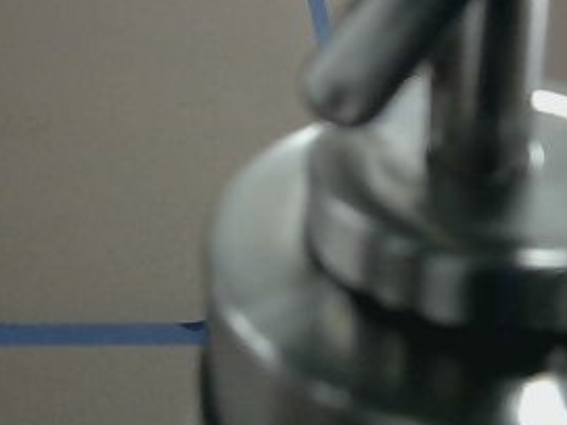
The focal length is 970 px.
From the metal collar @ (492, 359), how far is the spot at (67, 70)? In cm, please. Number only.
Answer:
38.5
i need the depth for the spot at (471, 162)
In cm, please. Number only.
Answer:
14.6
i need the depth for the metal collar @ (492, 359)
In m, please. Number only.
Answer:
0.133
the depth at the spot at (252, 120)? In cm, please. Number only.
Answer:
45.2
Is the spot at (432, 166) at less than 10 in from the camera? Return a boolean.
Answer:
true
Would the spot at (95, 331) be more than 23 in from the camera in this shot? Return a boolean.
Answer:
false
